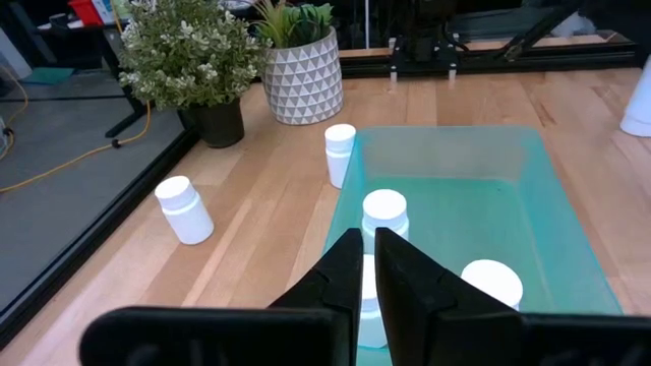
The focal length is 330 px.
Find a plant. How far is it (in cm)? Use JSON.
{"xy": [193, 59], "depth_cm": 40.0}
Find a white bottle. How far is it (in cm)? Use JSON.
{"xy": [179, 198], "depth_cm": 33.6}
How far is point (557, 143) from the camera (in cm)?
42.8
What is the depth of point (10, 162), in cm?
262.7
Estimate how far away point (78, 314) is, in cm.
31.7
